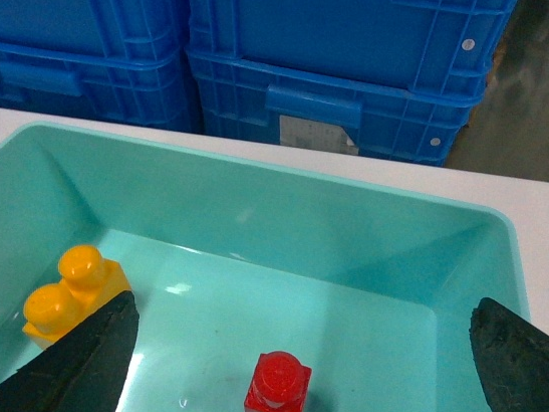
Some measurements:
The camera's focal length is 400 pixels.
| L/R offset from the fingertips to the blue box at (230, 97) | 2.3in to the left. |
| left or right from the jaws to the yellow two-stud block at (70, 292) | Left. |
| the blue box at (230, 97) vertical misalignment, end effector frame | 1.8in down. |
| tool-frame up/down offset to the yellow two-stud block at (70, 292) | 3.7in down. |
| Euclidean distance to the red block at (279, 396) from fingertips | 4.8in. |
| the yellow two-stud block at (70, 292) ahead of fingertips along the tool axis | 4.4in. |
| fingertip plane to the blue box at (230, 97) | 15.8in. |
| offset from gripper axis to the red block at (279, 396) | 0.2in to the left, 4.3in down. |
